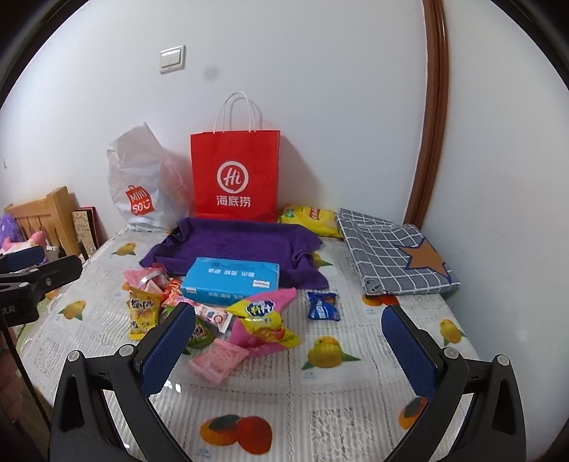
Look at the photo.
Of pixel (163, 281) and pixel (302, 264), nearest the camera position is pixel (163, 281).
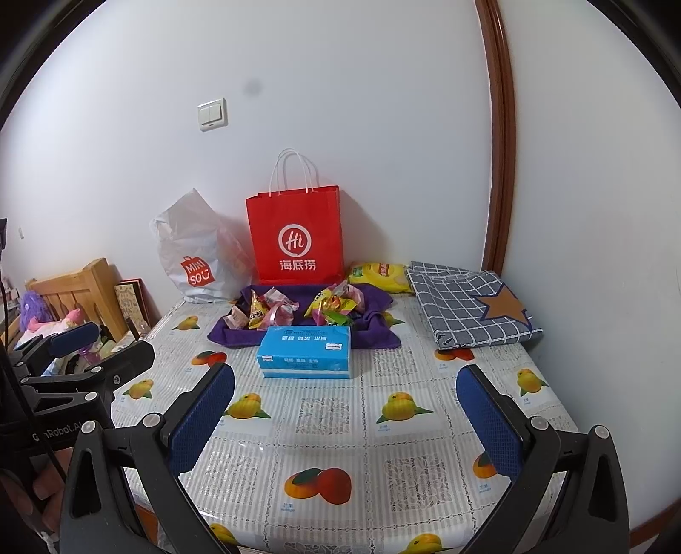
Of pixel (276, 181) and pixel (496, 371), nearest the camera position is pixel (496, 371).
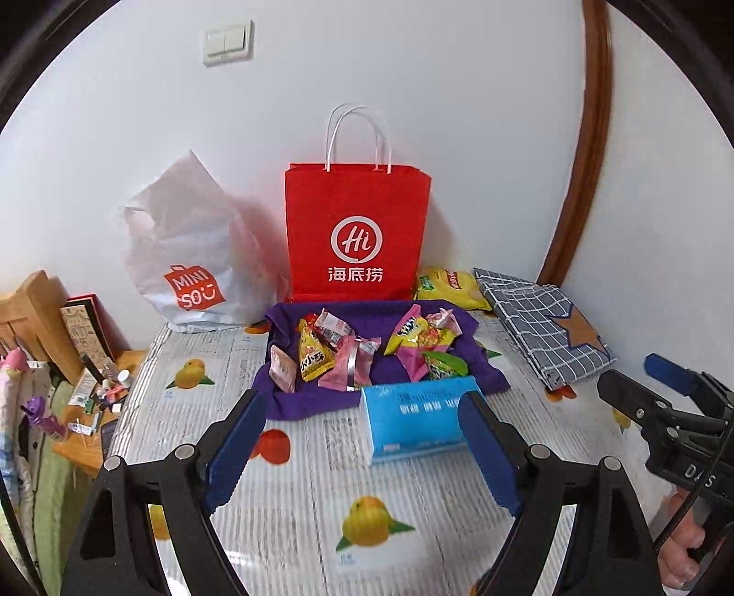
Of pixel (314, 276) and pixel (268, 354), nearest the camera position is pixel (268, 354).
